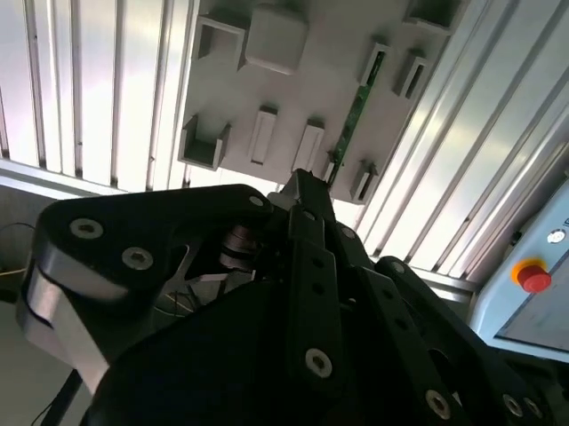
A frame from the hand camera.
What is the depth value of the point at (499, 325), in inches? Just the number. 16.7
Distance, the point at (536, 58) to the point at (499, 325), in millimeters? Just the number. 301
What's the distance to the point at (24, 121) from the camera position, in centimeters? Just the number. 36.2
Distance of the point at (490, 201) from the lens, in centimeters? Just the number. 38.6
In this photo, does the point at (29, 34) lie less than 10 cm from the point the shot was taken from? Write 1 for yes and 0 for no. 0
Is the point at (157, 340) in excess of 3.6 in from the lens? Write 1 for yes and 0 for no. 0
